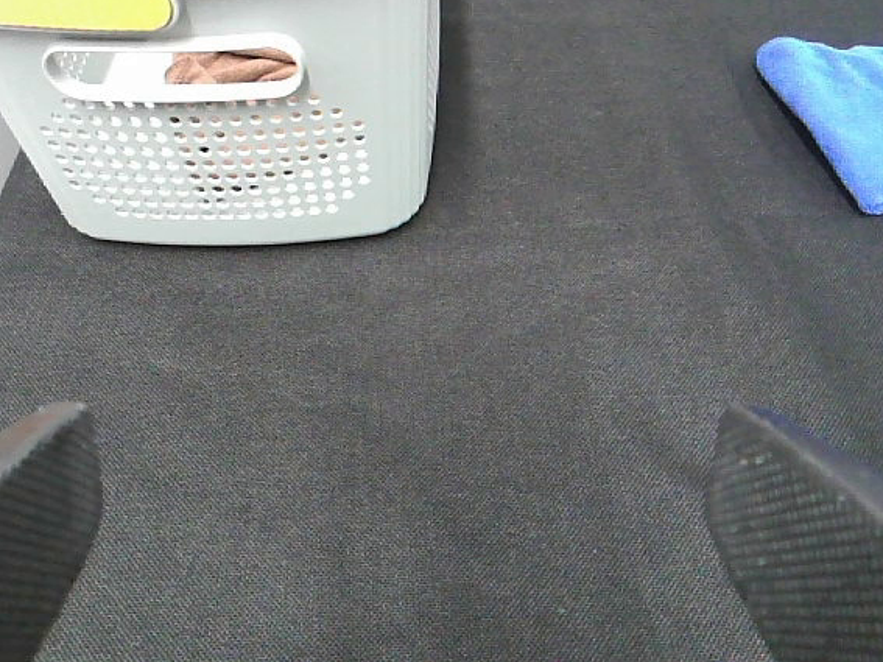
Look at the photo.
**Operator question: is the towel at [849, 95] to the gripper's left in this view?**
No.

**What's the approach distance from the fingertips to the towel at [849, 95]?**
35.9 cm.

